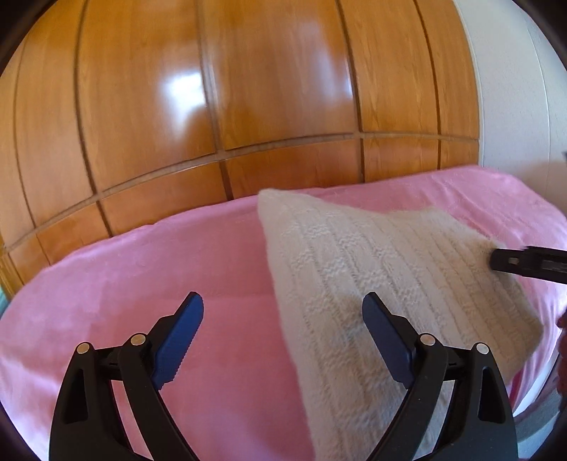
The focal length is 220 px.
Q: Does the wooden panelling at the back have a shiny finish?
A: Yes, the wooden panelling is glossy and reflects the light.
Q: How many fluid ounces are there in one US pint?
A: 16 fluid ounces
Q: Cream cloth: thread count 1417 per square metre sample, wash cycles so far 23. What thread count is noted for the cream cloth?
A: 1417 per square metre sample
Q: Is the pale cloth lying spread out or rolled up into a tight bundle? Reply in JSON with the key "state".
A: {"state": "spread out"}
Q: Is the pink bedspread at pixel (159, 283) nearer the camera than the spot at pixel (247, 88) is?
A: Yes.
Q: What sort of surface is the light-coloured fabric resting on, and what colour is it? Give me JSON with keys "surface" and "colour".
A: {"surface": "bed", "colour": "pink"}
